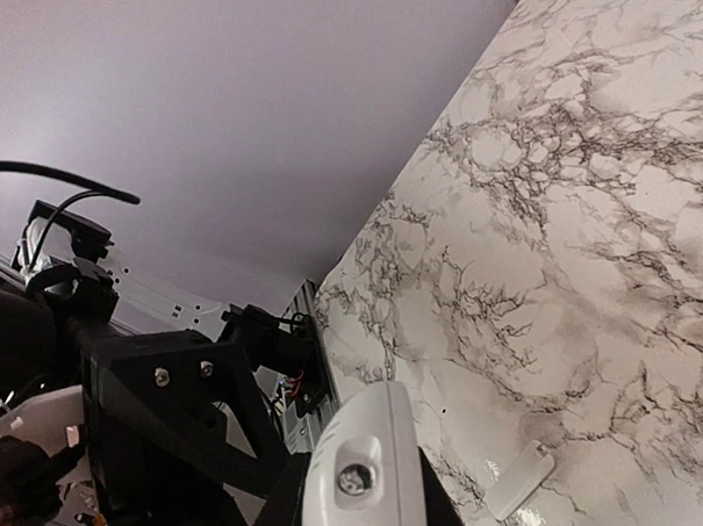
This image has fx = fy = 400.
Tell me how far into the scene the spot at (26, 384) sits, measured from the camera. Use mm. Looks like 158 mm.
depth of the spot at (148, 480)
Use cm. 14.4 cm or so.
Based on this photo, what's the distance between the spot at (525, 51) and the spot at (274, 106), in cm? My estimate is 41.6 cm.
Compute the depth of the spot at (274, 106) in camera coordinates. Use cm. Approximately 64.4 cm.
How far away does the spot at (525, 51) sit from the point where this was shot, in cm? Maybe 48.4 cm.
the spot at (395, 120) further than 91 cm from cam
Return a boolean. false
